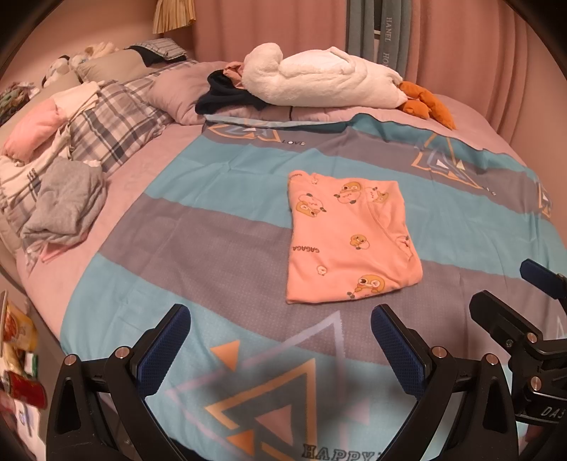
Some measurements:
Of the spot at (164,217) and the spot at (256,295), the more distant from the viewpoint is the spot at (164,217).
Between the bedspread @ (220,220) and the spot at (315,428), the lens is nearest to the spot at (315,428).
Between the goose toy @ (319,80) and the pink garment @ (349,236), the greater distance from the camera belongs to the goose toy.
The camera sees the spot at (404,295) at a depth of 24.3 cm.
